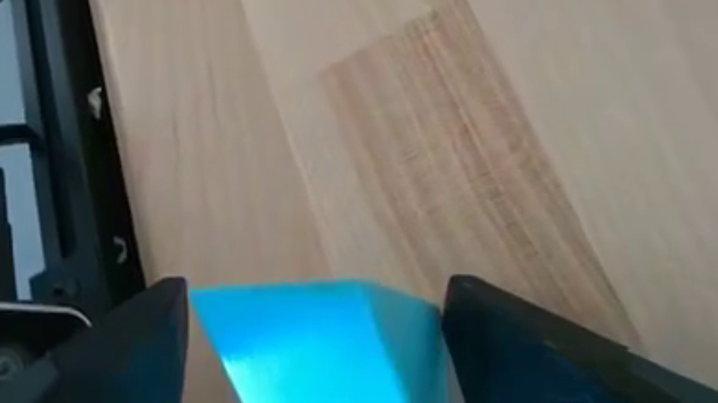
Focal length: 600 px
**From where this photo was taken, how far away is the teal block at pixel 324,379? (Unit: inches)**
3.5

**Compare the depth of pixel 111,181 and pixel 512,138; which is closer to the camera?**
pixel 512,138

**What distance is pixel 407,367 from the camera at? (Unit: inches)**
3.6

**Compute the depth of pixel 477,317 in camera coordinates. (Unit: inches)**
4.1

